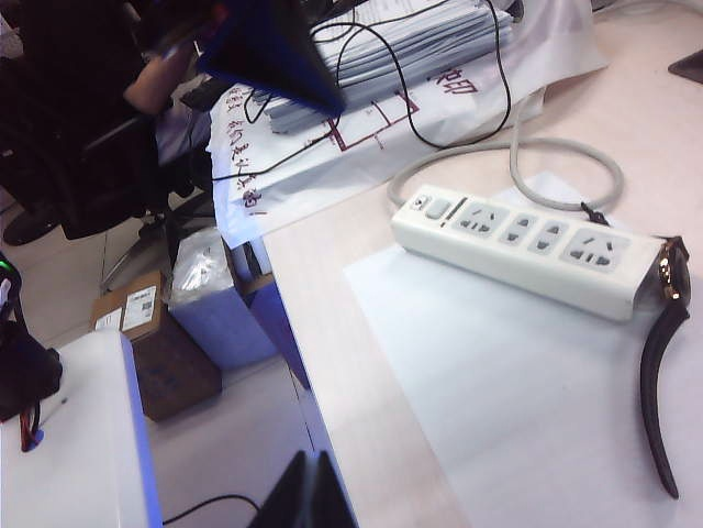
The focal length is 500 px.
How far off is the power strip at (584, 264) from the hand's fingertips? 285 mm
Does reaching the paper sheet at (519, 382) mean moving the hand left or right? right
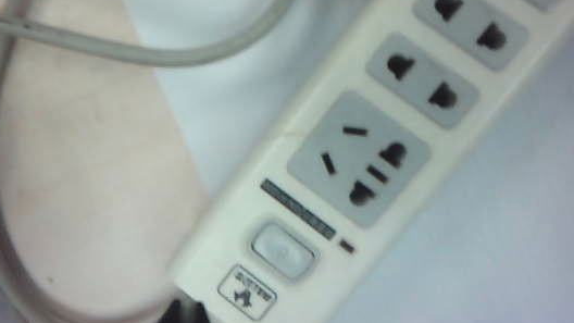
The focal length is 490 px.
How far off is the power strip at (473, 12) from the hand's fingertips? 124 mm
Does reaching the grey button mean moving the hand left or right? right
